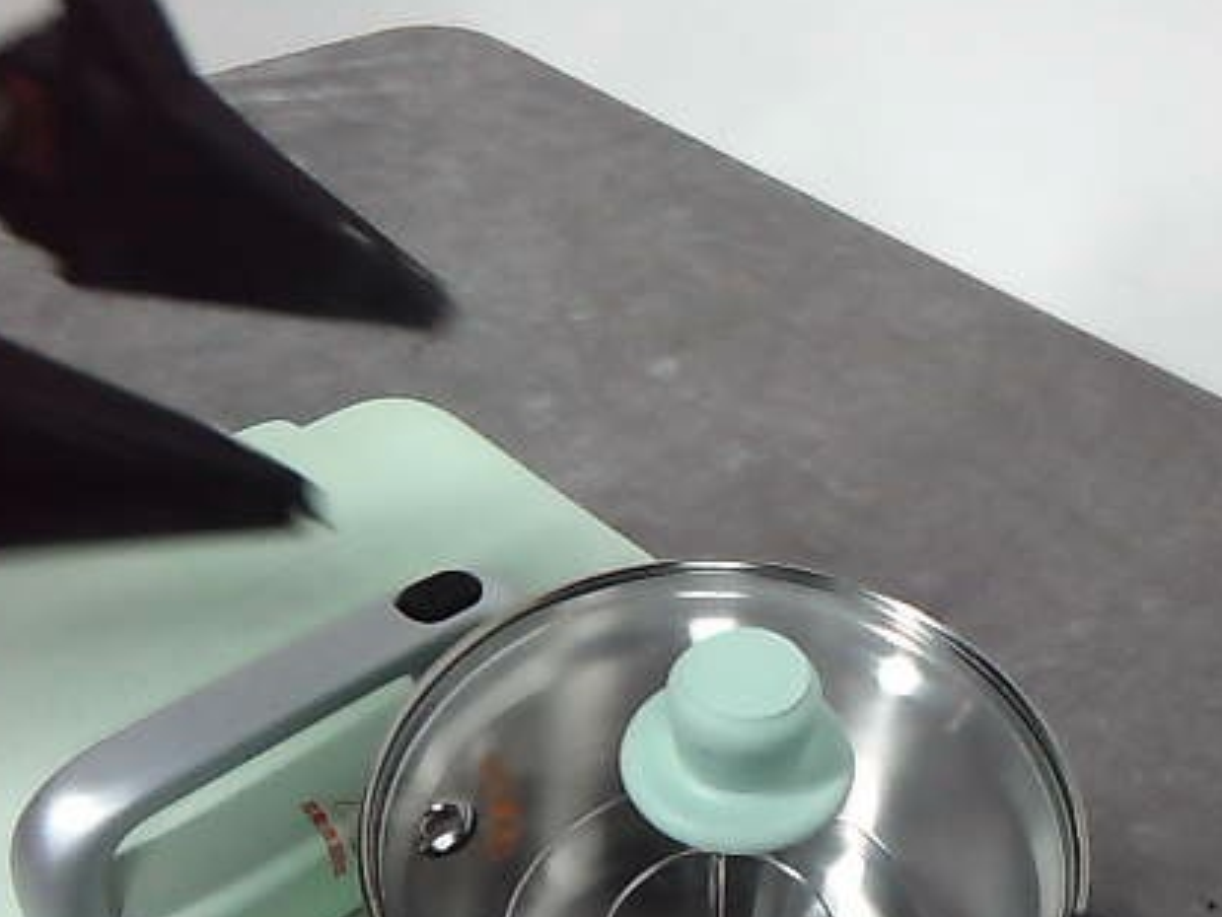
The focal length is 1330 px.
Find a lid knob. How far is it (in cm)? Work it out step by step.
Pixel: (735, 752)
Opposite edges: (632, 795), (828, 704)
Size in pixels = sqrt((828 - 632)^2 + (795 - 704)^2) = 216 px
Real size: about 4.5 cm
Depth = focal length * real size / size in pixels = 1330 * 4.5 / 216 = 27.7 cm
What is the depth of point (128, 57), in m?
0.227
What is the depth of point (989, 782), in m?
0.321
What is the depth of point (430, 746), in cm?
30.6
